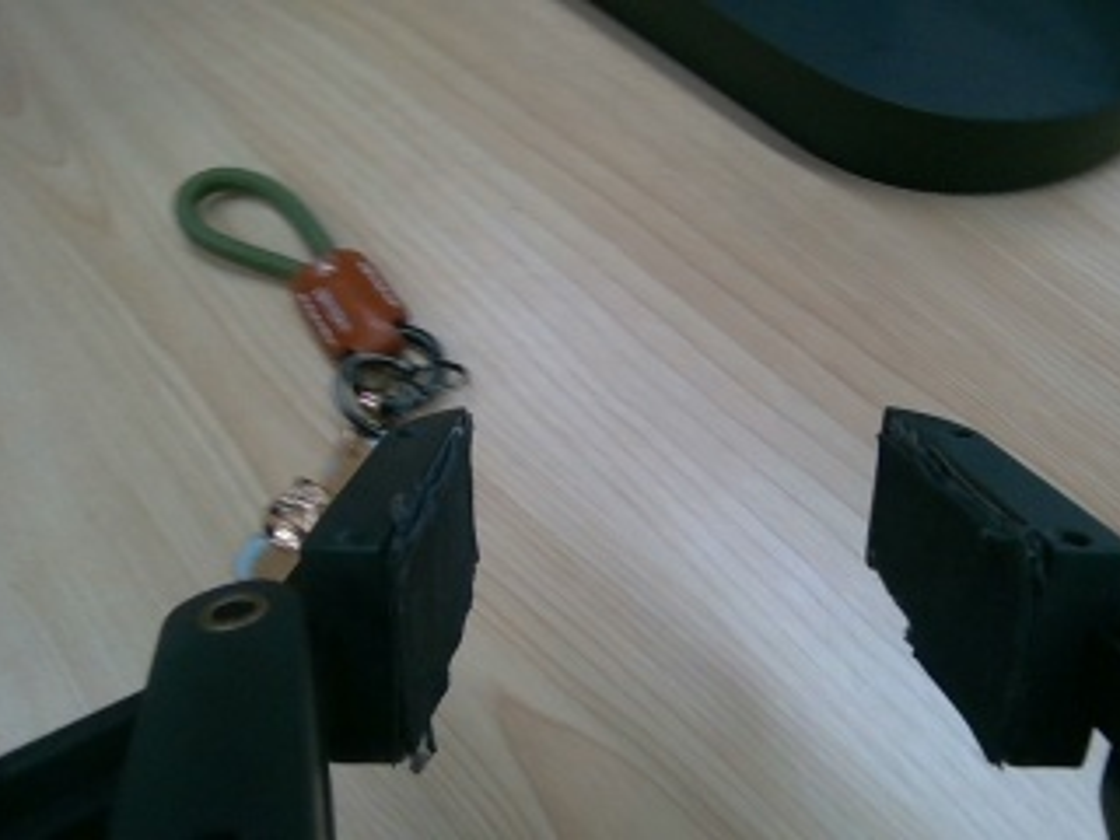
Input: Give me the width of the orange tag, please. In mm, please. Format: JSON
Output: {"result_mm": 25}
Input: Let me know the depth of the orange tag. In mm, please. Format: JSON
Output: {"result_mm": 217}
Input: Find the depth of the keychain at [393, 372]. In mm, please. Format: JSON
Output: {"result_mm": 210}
